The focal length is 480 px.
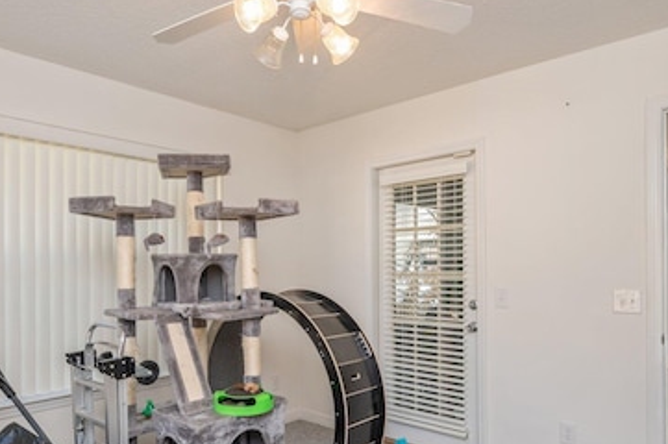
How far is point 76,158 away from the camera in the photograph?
2.87 meters

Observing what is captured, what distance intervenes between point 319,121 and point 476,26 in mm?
1701

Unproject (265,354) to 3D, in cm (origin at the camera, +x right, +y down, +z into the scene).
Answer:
(-57, 110, 385)

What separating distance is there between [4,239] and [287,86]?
6.24 ft

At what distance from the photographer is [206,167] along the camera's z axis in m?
2.38

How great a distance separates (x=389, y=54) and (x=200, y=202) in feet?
4.31

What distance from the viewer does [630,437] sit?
2.51 m

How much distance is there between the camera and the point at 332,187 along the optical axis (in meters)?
4.01

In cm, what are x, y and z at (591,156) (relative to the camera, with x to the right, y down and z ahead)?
(139, -33, 280)

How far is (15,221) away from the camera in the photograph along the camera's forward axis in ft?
8.54

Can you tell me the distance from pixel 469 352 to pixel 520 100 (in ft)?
5.29

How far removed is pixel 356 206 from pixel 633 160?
182cm

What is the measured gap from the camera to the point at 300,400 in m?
3.99

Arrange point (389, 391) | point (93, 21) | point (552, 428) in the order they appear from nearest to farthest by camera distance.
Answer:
point (93, 21) < point (552, 428) < point (389, 391)

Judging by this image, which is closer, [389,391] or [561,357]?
[561,357]

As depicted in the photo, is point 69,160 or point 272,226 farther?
point 272,226

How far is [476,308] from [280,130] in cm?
216

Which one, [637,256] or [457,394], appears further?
[457,394]

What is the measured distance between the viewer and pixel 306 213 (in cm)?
416

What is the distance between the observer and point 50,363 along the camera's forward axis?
265 cm

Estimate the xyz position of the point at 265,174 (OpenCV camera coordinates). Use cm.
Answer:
(-57, -36, 400)

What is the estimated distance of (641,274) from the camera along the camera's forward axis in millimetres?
2581

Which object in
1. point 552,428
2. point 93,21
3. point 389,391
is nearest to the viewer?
point 93,21
